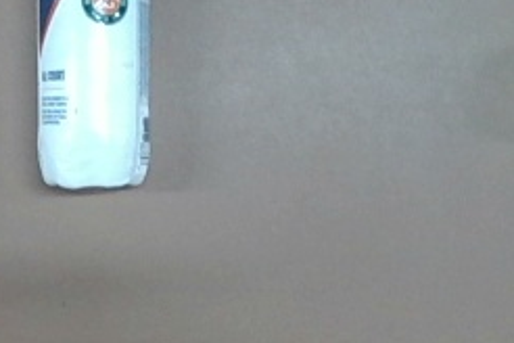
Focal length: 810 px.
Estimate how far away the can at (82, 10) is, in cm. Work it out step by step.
Physical size ~ 7.0 cm
Edge pixels: (37, 10), (148, 10)
Size in the image = 148 - 37 = 111 px
Depth = focal length * physical size / size in the image = 810 * 7.0 / 111 = 51.1 cm
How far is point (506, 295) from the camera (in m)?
0.581
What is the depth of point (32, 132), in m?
0.579
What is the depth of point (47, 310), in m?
0.600
